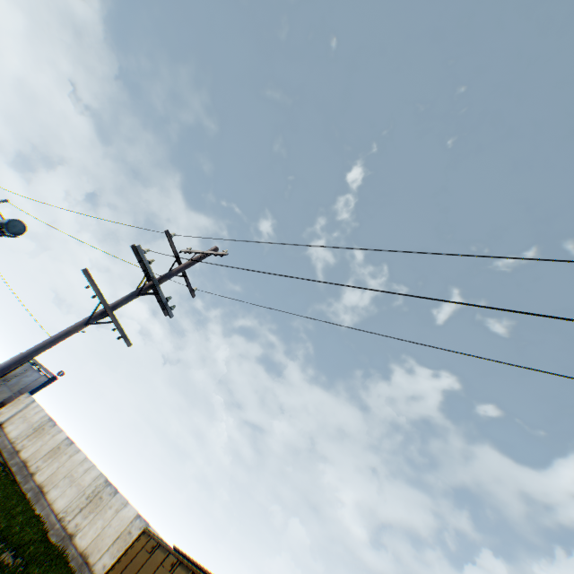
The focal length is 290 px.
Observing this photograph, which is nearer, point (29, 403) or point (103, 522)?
point (103, 522)

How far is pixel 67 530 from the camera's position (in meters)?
17.1

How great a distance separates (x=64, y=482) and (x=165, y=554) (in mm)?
16126

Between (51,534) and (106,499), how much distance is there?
119 inches

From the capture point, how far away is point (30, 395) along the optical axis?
95.2 ft

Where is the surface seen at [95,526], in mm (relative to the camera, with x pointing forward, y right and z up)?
(16969, -11321, -14185)

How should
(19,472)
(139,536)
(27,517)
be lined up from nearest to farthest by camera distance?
(139,536) → (27,517) → (19,472)

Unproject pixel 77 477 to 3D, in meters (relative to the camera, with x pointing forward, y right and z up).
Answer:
(20.02, -14.61, -13.29)

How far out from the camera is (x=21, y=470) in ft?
70.3

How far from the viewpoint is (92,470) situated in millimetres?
20266

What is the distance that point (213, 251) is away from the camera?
9781 mm

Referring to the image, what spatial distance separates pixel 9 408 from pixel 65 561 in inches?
792

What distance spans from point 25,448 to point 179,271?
87.4ft

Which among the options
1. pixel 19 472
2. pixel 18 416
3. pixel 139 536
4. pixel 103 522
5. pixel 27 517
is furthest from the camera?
pixel 18 416

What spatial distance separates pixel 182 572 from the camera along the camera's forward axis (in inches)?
339

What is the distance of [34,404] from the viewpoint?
2770 cm

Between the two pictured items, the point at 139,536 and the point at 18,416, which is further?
the point at 18,416

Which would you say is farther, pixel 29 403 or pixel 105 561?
pixel 29 403

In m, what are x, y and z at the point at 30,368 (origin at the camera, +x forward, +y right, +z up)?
(33.94, -30.38, -9.60)

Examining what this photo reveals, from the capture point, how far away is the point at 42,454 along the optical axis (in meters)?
22.4

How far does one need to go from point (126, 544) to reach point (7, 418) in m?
20.6

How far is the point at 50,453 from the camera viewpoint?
22297 millimetres

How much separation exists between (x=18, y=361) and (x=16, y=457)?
25.7m
